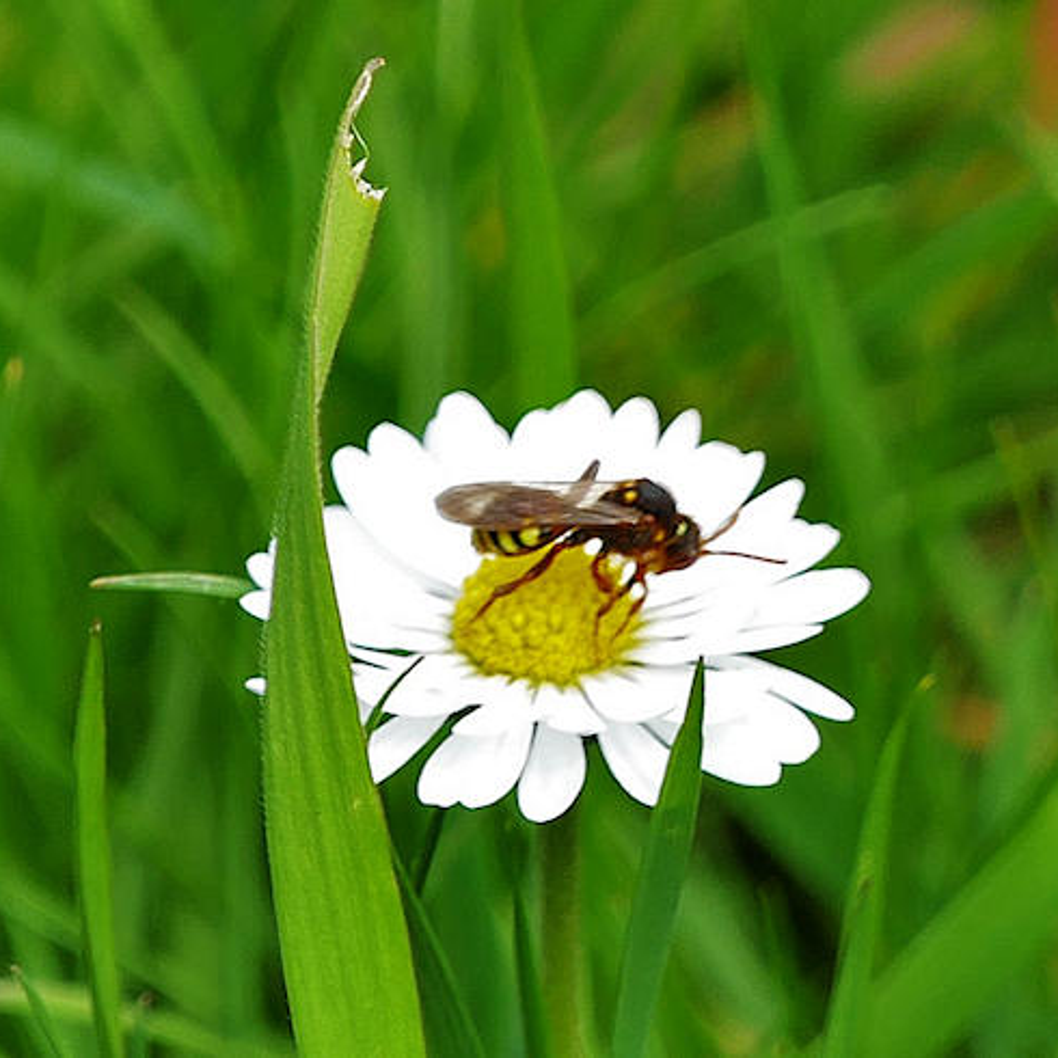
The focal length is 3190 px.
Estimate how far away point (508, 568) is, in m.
0.12
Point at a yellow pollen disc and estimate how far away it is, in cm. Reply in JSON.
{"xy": [543, 618], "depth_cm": 12.0}
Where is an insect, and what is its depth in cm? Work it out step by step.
Location: (581, 521)
Edges: (435, 504), (780, 560)
Apparent span = √((780 - 435)² + (560 - 504)²) = 350 px
Real span ≈ 1.3 cm
Depth = focal length · real span / apparent span = 3190 · 1.3 / 350 = 11.8 cm
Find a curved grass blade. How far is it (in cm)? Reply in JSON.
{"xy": [175, 584], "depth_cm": 11.5}
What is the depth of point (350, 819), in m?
0.11
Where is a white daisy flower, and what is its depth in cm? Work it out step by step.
Location: (573, 603)
Edges: (249, 568), (858, 603)
Apparent span = √((858 - 249)² + (603 - 568)²) = 610 px
Real span ≈ 2.3 cm
Depth = focal length · real span / apparent span = 3190 · 2.3 / 610 = 12.0 cm
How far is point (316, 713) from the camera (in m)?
0.10
